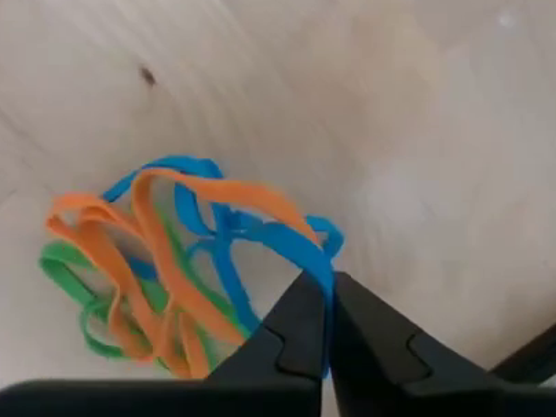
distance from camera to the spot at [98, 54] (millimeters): 145
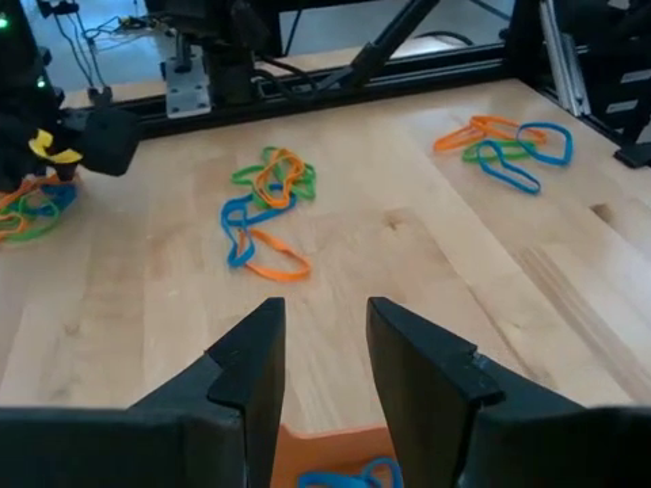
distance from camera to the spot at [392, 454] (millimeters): 226
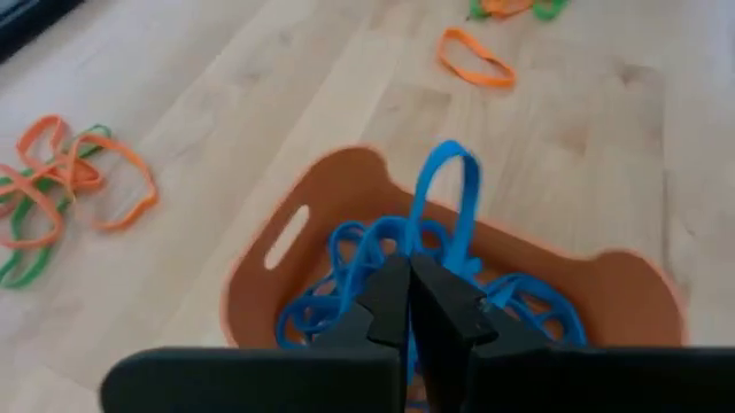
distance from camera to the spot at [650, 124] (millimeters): 249
